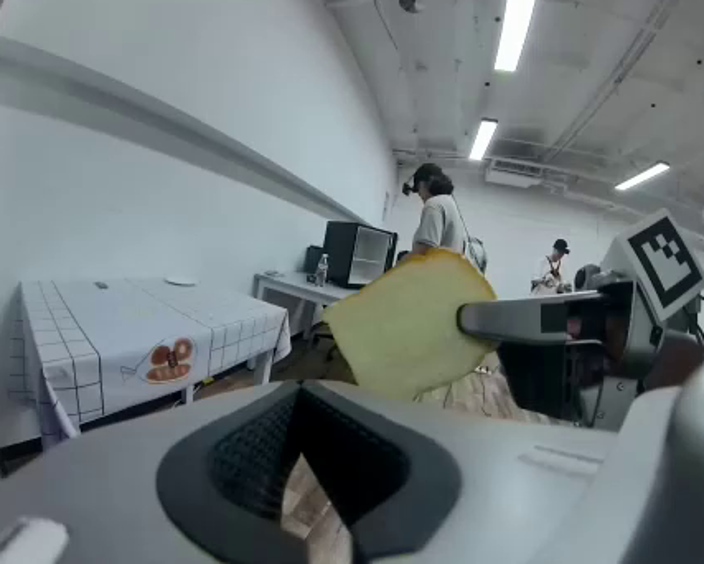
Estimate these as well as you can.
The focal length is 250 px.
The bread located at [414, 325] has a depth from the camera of 8.6 in.
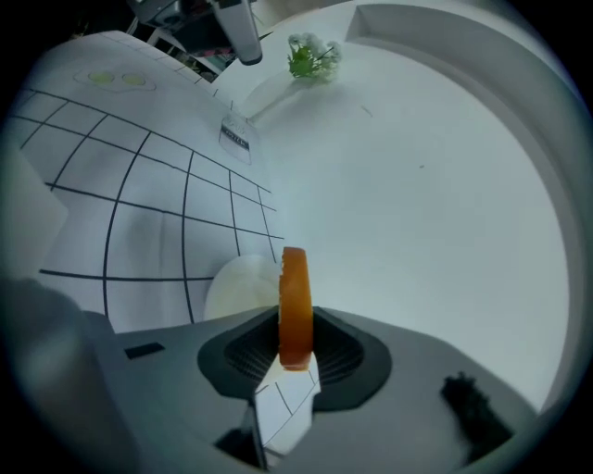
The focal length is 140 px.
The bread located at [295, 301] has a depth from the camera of 3.7 in.
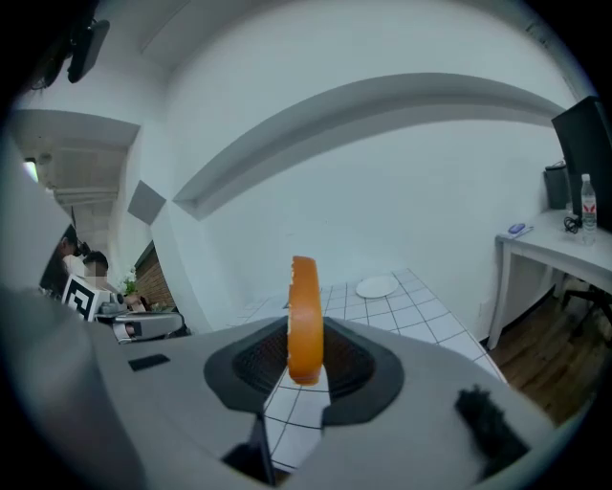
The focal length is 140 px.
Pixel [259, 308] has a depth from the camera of 25.4 in.
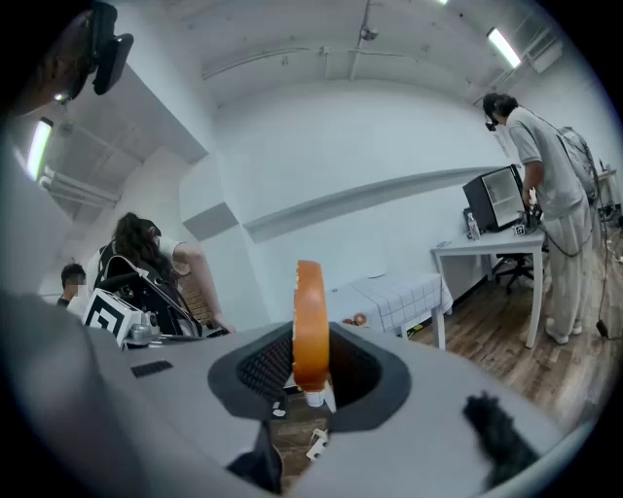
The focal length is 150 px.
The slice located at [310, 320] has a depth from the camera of 3.6 in.
